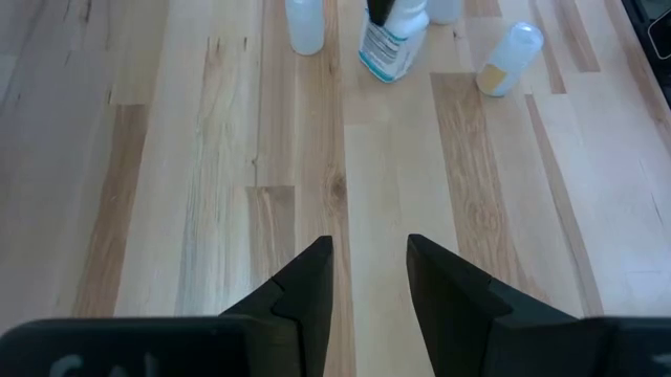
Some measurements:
The z-distance from the camera to the surface at 468,73 is 33.7cm.
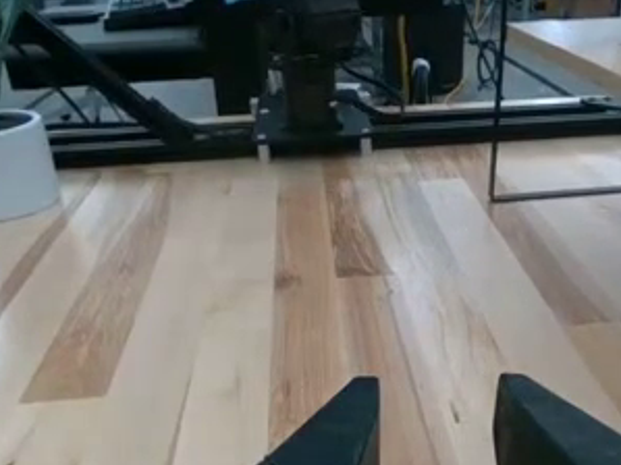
The z-distance from the camera to the surface at 175,17 is 114.8cm.
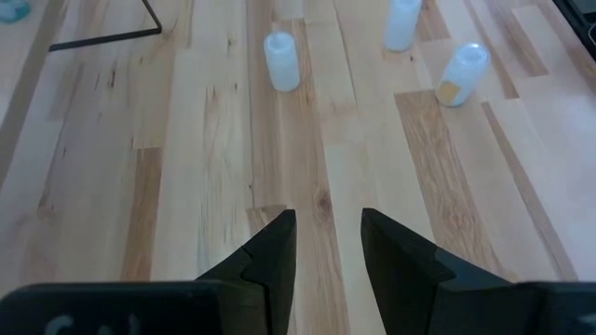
The z-distance from the camera to the surface at 426,222 is 28.0cm.
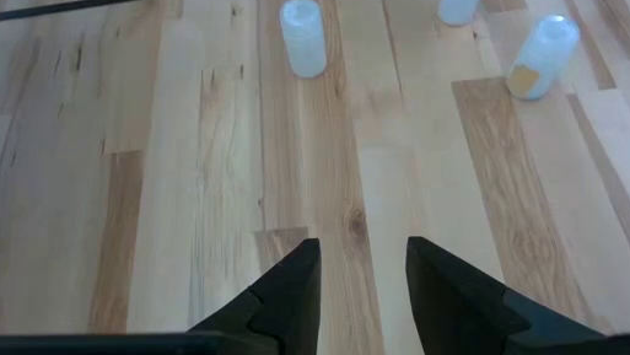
The z-distance from the camera to the surface at 576,243 is 27.1cm.
